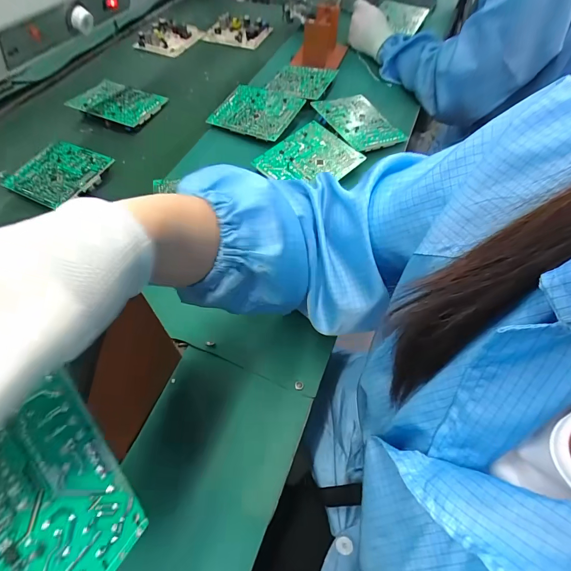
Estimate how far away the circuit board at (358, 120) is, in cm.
61.7
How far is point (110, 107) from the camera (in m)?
0.649
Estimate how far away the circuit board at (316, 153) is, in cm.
56.1
